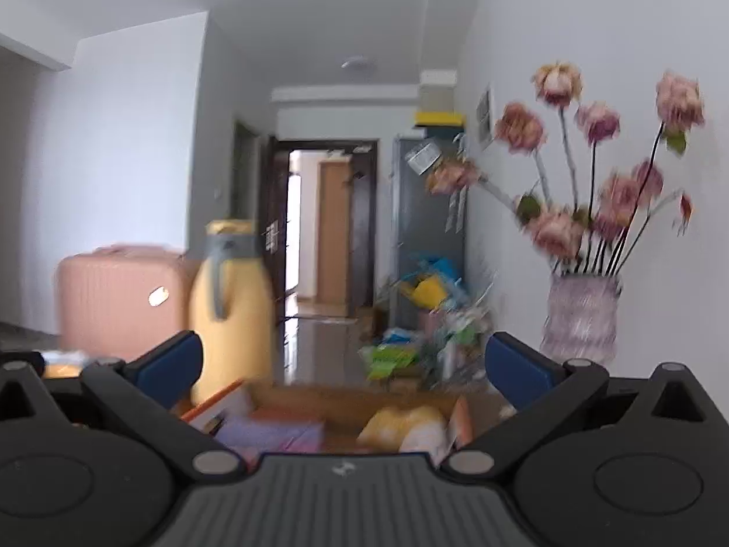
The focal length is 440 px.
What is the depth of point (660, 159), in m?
0.675
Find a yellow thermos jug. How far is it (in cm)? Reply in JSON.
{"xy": [232, 297], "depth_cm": 65.5}
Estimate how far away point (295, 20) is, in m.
3.152
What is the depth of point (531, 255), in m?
1.593
